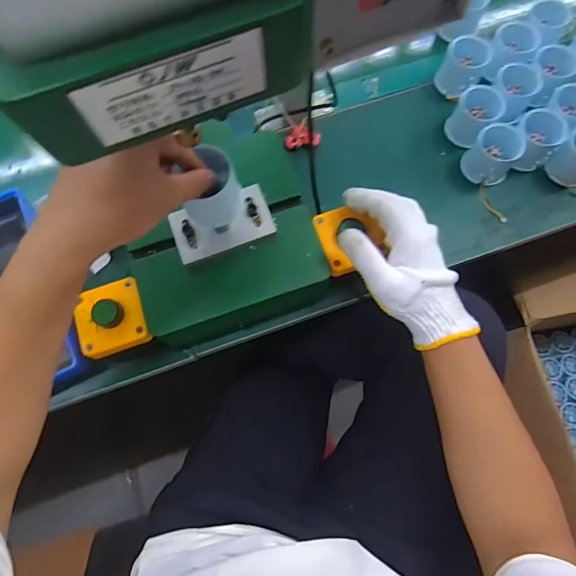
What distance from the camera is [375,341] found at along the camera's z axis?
53.5 centimetres

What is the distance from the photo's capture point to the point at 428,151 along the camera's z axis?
546 millimetres

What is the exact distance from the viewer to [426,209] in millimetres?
537

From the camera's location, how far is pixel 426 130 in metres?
0.552

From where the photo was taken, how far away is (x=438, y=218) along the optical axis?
0.530 m

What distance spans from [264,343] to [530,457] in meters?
0.345

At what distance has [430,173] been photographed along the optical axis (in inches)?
21.26

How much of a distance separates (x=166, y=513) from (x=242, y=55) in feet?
1.758

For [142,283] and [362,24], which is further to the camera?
[142,283]

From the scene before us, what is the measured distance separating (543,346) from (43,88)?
4.086ft

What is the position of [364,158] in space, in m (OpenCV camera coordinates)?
(0.100, -0.169, 0.558)

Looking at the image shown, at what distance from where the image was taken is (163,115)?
18.6 cm

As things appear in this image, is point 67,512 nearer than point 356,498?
No

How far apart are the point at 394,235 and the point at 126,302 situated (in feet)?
0.901

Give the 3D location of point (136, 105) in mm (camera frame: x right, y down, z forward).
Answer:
(-63, -75, 175)

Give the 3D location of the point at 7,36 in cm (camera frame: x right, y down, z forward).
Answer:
(-9.8, -8.8, 14.7)

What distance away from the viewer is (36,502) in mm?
1093

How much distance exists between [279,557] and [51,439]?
93.3 cm

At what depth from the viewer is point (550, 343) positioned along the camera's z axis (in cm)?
110.8

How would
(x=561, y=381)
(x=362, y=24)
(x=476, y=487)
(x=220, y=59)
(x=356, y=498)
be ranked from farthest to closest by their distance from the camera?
(x=561, y=381) → (x=356, y=498) → (x=476, y=487) → (x=362, y=24) → (x=220, y=59)

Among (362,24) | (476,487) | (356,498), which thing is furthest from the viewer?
(356,498)

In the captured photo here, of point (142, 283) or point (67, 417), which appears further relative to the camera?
point (67, 417)

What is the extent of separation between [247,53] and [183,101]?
0.034 m
